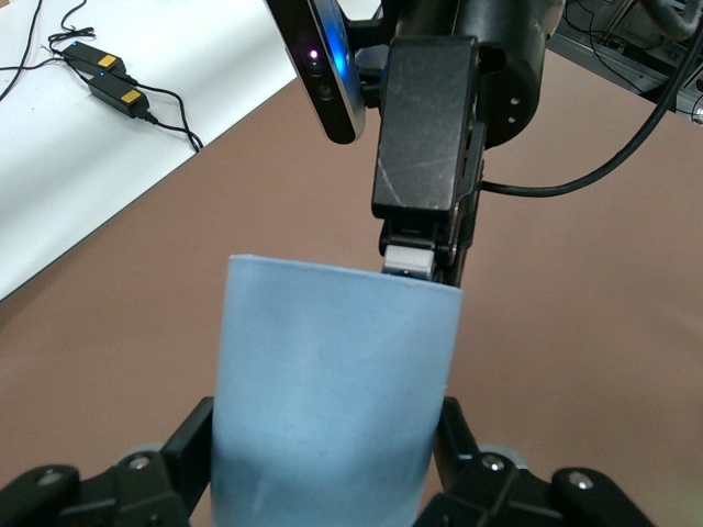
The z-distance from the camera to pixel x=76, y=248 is 0.635 metres.
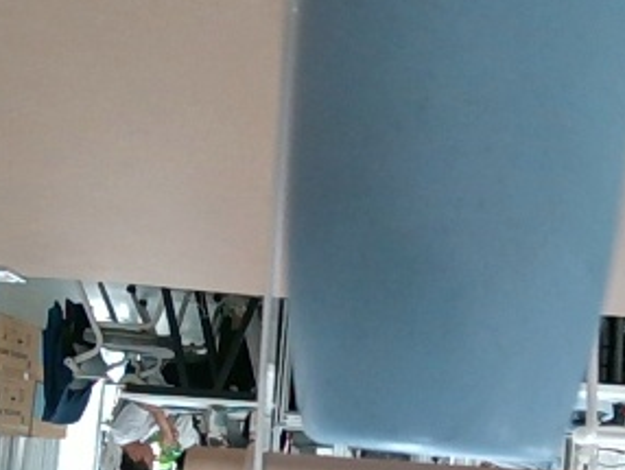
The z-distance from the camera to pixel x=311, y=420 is 0.154 metres.
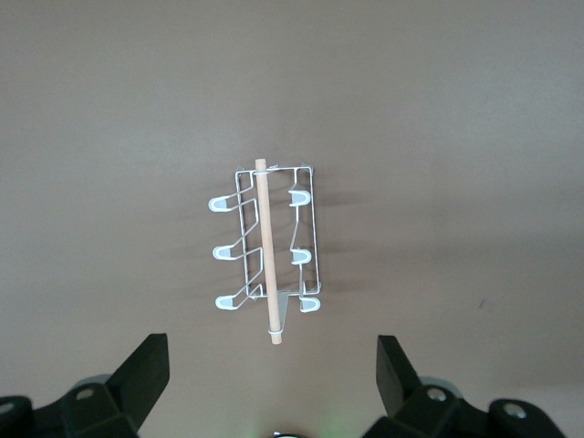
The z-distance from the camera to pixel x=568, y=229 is 0.615 metres.
